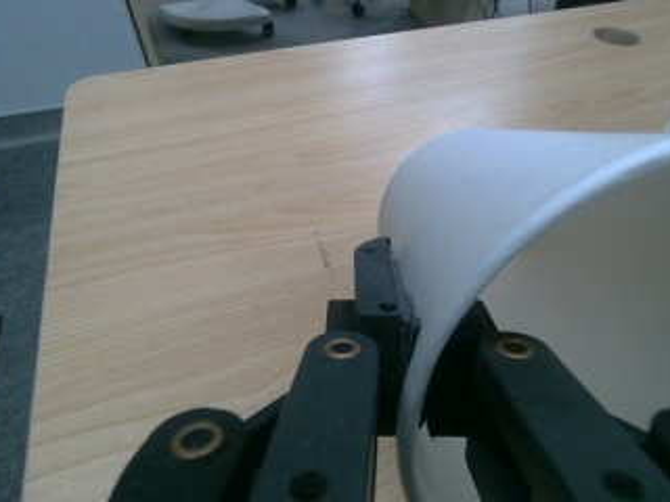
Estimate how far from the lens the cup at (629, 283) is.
That's 14.2 centimetres.
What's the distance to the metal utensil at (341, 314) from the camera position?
This image doesn't seem to have a metal utensil in it.
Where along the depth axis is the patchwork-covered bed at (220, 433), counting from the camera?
This photo doesn't show any patchwork-covered bed.
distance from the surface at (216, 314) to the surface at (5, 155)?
It comes to 139.8 centimetres.
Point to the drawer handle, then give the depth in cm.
I don't see any drawer handle in this image.
